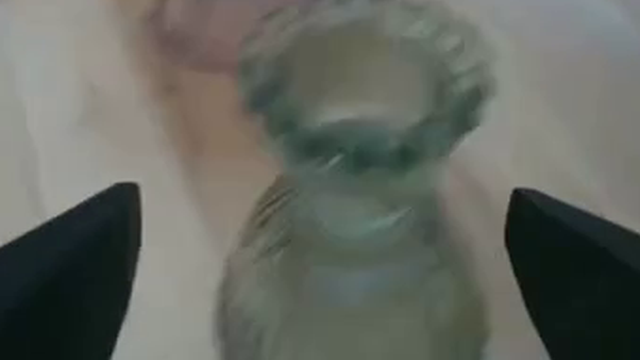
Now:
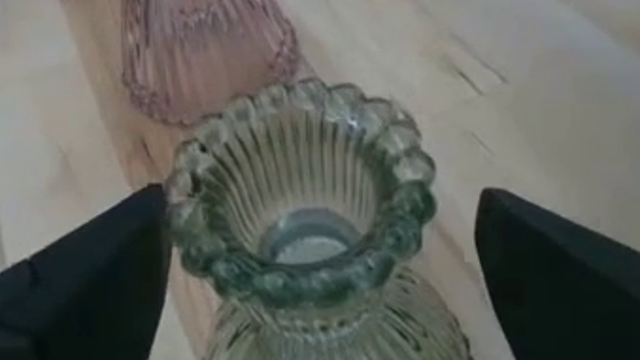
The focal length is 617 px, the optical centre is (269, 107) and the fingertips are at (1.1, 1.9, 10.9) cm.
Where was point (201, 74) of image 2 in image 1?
[230, 23]
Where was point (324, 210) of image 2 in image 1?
[379, 118]
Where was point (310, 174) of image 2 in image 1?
[367, 77]
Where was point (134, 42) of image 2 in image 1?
out of view
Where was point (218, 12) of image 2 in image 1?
out of view
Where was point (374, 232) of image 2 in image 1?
[430, 118]
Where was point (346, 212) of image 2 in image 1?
[398, 113]
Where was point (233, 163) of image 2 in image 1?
[297, 56]
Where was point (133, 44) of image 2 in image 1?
out of view
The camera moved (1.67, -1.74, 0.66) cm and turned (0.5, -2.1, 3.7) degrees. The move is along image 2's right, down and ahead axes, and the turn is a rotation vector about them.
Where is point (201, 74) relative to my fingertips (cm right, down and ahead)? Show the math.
Same point in image 1: (230, 23)
Lens distortion: small
Without the rotation = (230, 23) rotated by (-0.5, 2.1, -3.7) degrees = (248, 31)
Parallax in x = 248 - 201 = 47 px
Pixels from centre = 248 - 269 = -21 px
Depth = (focal length · move right - pixels from centre · move ahead) / parallax = (617 · 1.67 - (-21) · 0.66) / 47 = (1030.39 - (-13.86)) / 47 = 1044.25 / 47 = 22.2 cm
Right of the camera = (x - centre x) · depth / focal length = (201 - 269) · 22.2 / 617 = -2.4 cm
Down from the camera = (y - centre y) · depth / focal length = (74 - 107) · 22.2 / 617 = -1.2 cm
From the fingertips = (right, down, depth) - fingertips = (-2.4, -1.2, 22.2) - (1.1, 1.9, 10.9) = (-3.5, -3.1, 11.3) cm
Would closing now pinch that exact spot? no
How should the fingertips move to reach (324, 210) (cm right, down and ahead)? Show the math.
Same point in image 1: (379, 118)
Lens distortion: small
Without the rotation = (379, 118) rotated by (-0.5, 2.1, -3.7) degrees = (403, 116)
Parallax in y = 116 - 210 = -94 px
Pixels from centre = 116 - 107 = 9 px
Depth = (focal length · move down - pixels from centre · move ahead) / parallax = (617 · (-1.74) - 9 · 0.66) / (-94) = (-1073.58 - 5.94) / (-94) = -1079.52 / (-94) = 11.5 cm
Right of the camera = (x - centre x) · depth / focal length = (324 - 269) · 11.5 / 617 = 1.0 cm
Down from the camera = (y - centre y) · depth / focal length = (210 - 107) · 11.5 / 617 = 1.9 cm
From the fingertips = (right, down, depth) - fingertips = (1.0, 1.9, 11.5) - (1.1, 1.9, 10.9) = (-0.1, 0.0, 0.6) cm
Would closing now pinch that exact spot? maybe
